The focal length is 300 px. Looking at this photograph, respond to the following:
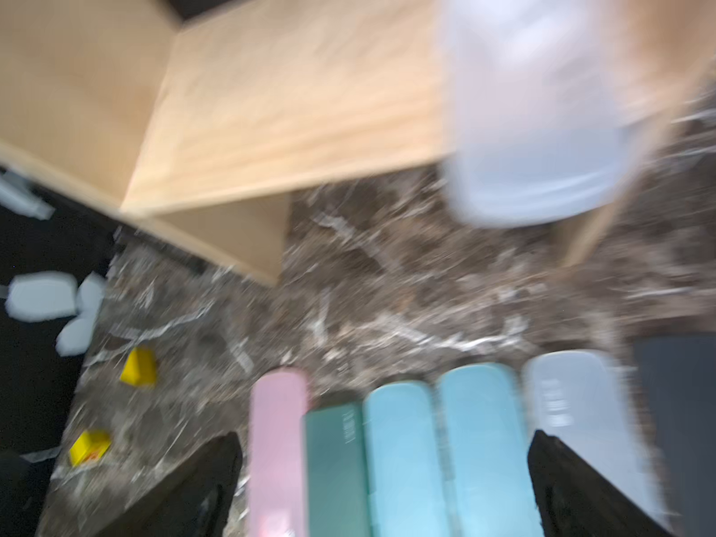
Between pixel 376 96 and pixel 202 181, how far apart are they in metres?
0.145

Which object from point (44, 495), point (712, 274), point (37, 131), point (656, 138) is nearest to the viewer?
point (656, 138)

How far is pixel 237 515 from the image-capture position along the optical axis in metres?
0.373

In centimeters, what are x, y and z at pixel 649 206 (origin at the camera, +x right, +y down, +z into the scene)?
(31.2, -6.2, 29.9)

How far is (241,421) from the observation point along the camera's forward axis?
0.411 m

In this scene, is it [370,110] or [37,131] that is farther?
[37,131]

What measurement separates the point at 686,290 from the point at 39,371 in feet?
3.015

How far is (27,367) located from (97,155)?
0.500 m

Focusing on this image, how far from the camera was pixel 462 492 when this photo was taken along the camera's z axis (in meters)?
0.278

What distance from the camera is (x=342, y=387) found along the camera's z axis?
1.221 ft

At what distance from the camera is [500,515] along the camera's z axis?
0.853 ft

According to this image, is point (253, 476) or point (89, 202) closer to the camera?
point (89, 202)

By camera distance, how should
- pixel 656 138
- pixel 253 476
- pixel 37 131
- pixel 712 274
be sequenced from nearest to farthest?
1. pixel 656 138
2. pixel 37 131
3. pixel 712 274
4. pixel 253 476

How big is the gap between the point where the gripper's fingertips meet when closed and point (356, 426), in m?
0.261

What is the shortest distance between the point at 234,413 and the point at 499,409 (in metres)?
0.340

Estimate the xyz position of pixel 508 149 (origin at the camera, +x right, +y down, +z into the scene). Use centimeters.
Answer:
(6.9, -5.0, 13.3)

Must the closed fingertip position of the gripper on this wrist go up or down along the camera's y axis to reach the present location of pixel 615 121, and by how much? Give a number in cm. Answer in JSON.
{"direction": "up", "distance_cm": 10.9}

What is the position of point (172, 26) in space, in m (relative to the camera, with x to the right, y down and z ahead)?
(-0.192, -0.235, 0.335)

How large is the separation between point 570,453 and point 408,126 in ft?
0.546

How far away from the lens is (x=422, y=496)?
0.290m

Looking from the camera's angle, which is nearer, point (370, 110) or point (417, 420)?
point (370, 110)

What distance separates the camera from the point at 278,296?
45.4 centimetres

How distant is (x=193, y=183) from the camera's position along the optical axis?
24.7 centimetres

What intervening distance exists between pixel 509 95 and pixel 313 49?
168 millimetres

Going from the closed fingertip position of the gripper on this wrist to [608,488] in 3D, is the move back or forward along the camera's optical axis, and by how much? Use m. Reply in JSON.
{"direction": "back", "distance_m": 0.030}

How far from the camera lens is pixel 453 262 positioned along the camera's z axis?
0.366 m

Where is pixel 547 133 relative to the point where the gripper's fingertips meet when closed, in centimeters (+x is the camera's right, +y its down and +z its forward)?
(7.6, -10.8, 3.3)
